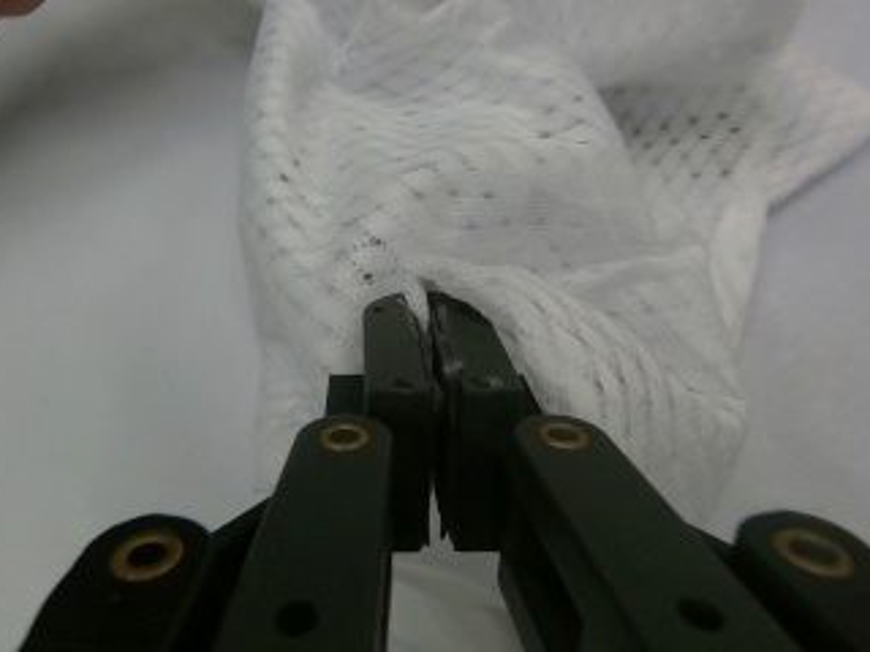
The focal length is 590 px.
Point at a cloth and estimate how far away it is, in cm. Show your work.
Pixel: (531, 156)
Opposite edges: (245, 235), (755, 260)
Span in the image = sqrt((755 - 245)**2 + (260 - 235)**2) = 511 px
Physical span ~ 12.5 cm
Distance = focal length * physical span / span in the image = 590 * 12.5 / 511 = 14.4 cm
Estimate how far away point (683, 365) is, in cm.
12.1
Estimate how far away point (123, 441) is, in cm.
16.5
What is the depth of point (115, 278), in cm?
19.3
